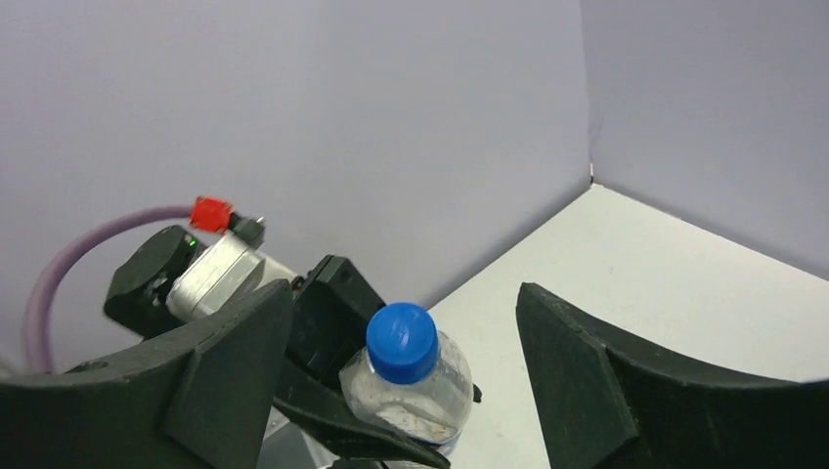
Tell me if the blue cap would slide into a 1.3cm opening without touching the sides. No
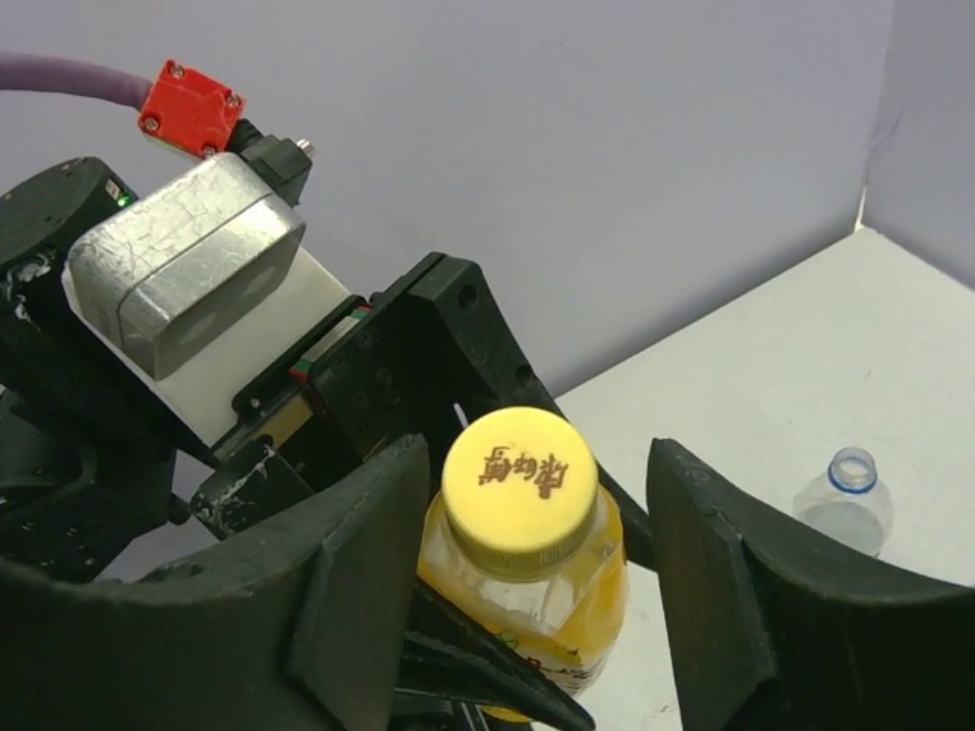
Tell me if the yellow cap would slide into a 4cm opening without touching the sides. Yes
